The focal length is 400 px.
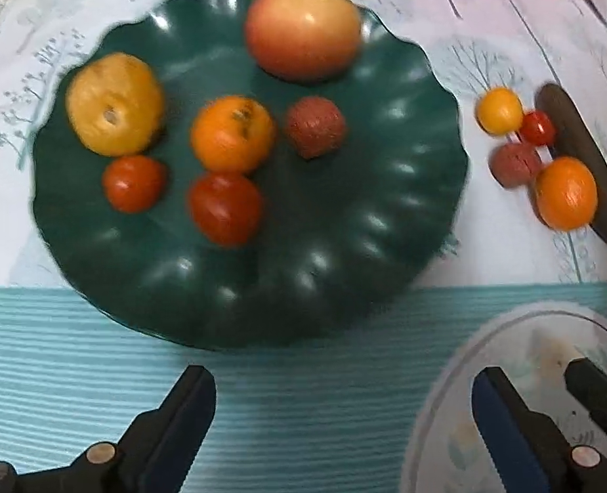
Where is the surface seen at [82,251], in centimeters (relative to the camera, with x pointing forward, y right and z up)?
(17.5, -10.8, -0.1)

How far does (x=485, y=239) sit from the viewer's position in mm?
220

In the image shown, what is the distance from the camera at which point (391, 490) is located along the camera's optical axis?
0.166 metres

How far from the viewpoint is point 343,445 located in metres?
0.173

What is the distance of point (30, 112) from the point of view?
224 millimetres

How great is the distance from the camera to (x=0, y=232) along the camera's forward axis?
0.193 meters

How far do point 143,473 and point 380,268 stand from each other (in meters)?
0.140

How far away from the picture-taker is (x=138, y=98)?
180mm

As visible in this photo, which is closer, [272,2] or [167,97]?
[272,2]

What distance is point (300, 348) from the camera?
0.188m

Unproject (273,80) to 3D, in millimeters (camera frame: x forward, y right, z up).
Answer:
(239, -20, 104)

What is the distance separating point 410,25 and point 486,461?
31.4 centimetres

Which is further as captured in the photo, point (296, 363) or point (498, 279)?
point (498, 279)

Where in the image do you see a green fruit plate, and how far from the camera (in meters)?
[407, 190], 0.209 meters

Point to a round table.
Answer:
(12, 381)

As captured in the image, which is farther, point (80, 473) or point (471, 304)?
point (471, 304)

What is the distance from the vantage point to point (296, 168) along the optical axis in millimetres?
217

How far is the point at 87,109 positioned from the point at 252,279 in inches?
4.72

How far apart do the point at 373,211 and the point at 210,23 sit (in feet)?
0.568
